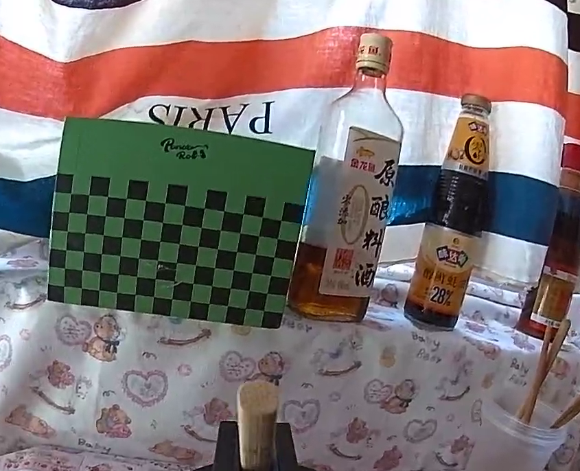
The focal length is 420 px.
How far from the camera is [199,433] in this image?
0.310m

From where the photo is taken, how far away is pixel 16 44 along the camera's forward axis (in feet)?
0.972

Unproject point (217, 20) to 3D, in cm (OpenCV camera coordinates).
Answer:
(-5.8, -19.6, 34.1)

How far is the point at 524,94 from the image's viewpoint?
372mm

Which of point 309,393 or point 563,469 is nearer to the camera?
point 309,393

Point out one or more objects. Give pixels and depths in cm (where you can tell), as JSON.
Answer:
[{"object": "wooden chopstick", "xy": [256, 423]}, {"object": "striped curtain", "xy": [114, 5], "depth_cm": 34.3}, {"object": "green checkered box", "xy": [176, 231], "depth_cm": 27.7}]

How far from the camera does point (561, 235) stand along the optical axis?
1.479ft

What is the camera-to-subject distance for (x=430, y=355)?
0.359 m

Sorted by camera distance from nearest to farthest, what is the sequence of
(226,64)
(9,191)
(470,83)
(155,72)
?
(9,191)
(155,72)
(226,64)
(470,83)

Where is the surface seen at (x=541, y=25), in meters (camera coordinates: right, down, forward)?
(0.267, -0.239, 0.353)

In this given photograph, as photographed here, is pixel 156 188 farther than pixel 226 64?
No

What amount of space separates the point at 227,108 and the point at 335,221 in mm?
160

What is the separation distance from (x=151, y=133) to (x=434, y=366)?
308 millimetres

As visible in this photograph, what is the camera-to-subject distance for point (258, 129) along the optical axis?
393 mm

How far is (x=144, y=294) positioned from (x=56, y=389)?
0.119 meters

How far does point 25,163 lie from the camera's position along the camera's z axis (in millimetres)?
316

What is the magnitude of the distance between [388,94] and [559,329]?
0.261m

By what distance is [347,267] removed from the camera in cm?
34.9
